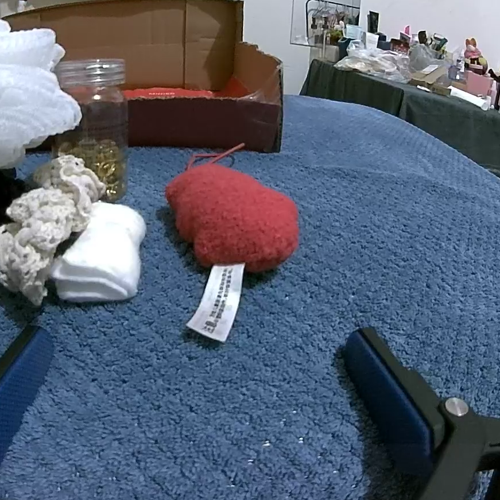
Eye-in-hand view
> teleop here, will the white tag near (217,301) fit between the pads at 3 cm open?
yep
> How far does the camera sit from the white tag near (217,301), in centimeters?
11.9
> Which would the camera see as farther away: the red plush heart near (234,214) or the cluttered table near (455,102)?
cluttered table
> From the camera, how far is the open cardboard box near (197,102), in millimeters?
231
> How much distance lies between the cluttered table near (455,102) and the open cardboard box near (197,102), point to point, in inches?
34.6
